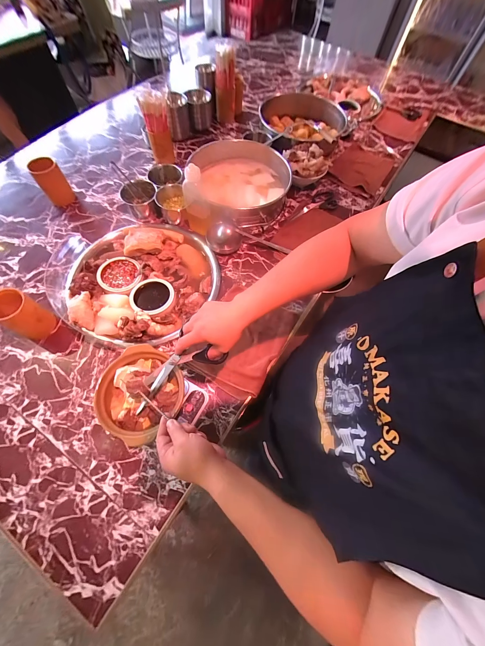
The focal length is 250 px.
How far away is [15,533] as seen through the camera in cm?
49.6

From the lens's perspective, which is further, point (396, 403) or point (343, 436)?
point (343, 436)

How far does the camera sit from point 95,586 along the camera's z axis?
18.51 inches

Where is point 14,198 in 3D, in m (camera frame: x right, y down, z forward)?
(-0.807, -0.440, 0.887)

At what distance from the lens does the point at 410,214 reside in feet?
0.953

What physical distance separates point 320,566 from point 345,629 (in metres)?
0.050

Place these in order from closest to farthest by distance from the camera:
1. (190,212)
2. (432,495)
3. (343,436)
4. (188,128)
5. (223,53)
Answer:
(432,495) < (343,436) < (190,212) < (223,53) < (188,128)

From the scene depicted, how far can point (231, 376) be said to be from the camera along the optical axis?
2.085 feet

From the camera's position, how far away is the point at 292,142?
3.189 ft

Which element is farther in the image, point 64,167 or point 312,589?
point 64,167

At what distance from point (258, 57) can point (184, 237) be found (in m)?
1.512

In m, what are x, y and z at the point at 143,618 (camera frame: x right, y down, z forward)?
(-0.409, 1.225, 1.036)

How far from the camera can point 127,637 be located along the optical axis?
3.292 feet

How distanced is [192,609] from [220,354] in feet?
4.282

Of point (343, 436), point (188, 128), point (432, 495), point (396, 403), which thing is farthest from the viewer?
point (188, 128)

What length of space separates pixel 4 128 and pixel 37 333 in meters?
2.237

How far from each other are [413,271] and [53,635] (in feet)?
5.902

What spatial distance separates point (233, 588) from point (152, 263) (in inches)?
55.05

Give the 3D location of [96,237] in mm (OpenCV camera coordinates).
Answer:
(-492, -288, 841)

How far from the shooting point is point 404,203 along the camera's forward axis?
0.303m

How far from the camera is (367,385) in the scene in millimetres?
244

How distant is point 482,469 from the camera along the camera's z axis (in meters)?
0.154

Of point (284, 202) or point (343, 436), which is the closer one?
point (343, 436)
